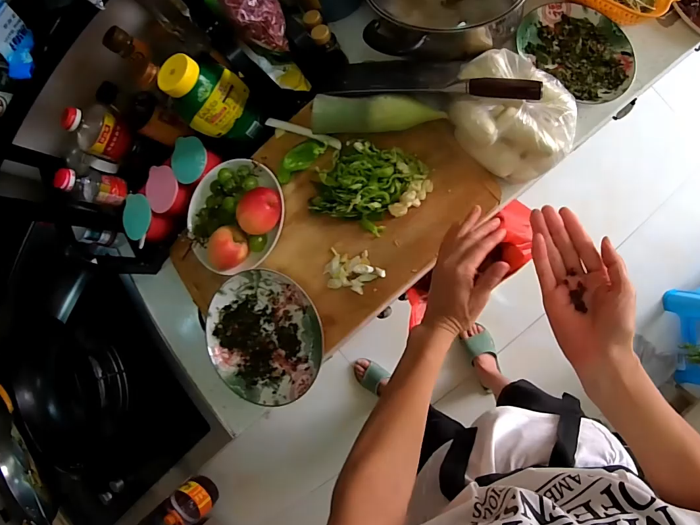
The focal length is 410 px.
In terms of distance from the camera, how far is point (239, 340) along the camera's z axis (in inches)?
23.99

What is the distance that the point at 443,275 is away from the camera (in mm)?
474

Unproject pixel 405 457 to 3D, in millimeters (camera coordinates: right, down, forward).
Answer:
(50, 204, 386)

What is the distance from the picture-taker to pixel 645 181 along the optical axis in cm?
125.3

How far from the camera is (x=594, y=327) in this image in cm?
30.0

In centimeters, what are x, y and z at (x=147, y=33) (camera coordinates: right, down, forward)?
(-34.0, -34.4, 50.1)

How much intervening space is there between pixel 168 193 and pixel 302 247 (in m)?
0.262

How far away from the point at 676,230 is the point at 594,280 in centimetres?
134.1

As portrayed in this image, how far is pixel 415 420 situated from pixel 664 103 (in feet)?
5.698

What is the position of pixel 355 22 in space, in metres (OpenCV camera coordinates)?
(-0.013, -0.426, 0.634)

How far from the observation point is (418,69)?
0.577 m

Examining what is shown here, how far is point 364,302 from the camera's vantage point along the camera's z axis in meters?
0.589

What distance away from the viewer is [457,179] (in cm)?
55.8

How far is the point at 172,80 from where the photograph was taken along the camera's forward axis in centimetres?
44.6

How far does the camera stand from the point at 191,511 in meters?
1.423
